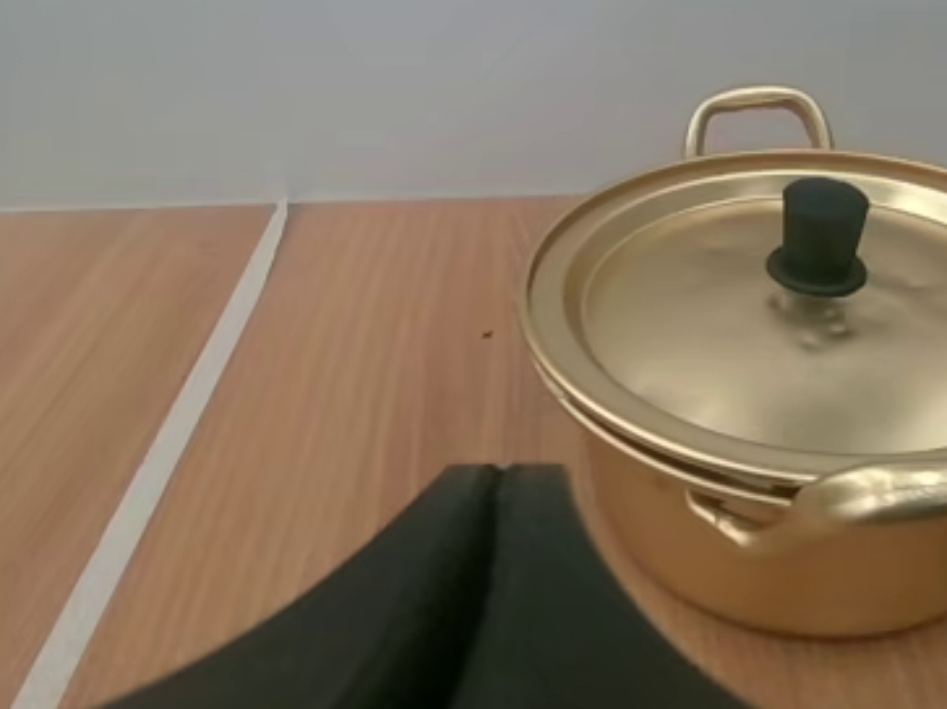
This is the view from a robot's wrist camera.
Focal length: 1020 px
How far does the knob at (x=823, y=209) extend at its longest in cm? Number only.
=> 3.2
What does the knob at (x=823, y=209) measure across in cm? Number only.
=> 2.0
